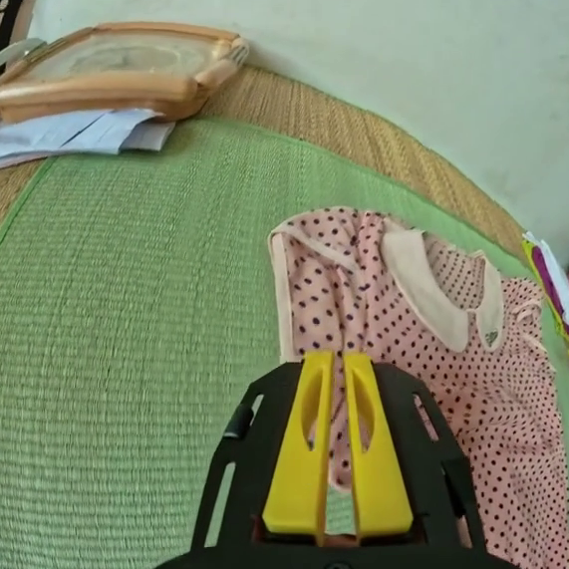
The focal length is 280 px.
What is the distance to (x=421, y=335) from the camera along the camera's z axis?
28.4 centimetres

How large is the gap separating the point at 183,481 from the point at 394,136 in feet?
2.278

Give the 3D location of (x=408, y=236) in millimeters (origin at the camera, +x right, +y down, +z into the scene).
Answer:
(161, -71, 359)

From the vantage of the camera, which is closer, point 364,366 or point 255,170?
point 364,366

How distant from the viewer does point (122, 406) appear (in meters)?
0.162

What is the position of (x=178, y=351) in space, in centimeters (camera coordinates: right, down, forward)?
(-7.8, 4.4, 19.6)

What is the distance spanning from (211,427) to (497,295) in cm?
49.2

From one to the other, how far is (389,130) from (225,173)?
45.4 cm

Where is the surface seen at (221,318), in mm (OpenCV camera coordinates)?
(-49, 25, 221)

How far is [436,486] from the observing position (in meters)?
0.051

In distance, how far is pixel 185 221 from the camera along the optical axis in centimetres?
25.8

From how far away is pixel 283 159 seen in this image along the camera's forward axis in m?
0.358

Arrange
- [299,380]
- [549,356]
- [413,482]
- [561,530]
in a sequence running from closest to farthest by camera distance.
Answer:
[413,482] → [299,380] → [561,530] → [549,356]

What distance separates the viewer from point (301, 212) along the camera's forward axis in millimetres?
317

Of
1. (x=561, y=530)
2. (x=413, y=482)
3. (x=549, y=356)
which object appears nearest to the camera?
(x=413, y=482)

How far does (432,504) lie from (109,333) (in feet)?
0.706

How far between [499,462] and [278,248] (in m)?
0.362

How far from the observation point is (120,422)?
15.6 centimetres

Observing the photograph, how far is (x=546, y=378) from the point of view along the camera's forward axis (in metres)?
0.349

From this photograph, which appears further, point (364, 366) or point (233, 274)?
point (233, 274)

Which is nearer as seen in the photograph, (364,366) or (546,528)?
(364,366)

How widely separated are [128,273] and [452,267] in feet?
1.360

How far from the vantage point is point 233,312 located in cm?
22.7
